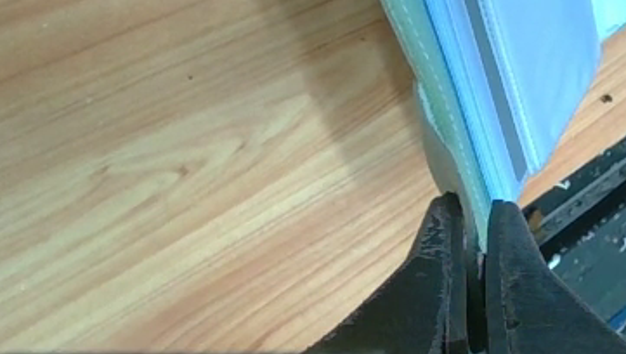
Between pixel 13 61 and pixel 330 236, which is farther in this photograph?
pixel 330 236

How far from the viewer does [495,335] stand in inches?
3.22

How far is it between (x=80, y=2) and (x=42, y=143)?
0.101 ft

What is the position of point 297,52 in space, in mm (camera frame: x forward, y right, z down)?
(189, -3, -31)

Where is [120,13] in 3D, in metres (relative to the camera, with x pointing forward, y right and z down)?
(0.166, -0.039, -0.034)

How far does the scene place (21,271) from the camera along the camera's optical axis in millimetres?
182

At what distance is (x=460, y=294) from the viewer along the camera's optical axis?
97 mm

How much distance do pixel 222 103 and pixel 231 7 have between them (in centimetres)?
2.3

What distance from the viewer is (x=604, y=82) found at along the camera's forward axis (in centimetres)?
24.9

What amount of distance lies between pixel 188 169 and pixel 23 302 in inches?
1.77

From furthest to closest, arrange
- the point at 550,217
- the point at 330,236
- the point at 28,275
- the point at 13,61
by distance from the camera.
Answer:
1. the point at 550,217
2. the point at 330,236
3. the point at 28,275
4. the point at 13,61

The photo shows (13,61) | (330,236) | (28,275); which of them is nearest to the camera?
(13,61)

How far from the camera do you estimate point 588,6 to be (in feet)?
0.69

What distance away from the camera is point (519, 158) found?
0.19 metres

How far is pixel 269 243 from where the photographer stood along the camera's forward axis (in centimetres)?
21.2

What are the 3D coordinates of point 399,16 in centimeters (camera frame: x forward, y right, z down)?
(15.3, 1.8, -3.3)

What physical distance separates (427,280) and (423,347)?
0.02 metres

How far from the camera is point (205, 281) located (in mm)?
207

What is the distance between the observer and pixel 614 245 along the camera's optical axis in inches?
11.78

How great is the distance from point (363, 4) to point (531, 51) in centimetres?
4.4

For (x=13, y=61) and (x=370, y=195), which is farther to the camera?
(x=370, y=195)

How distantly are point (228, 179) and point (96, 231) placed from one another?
0.03 metres

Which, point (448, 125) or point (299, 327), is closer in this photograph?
point (448, 125)
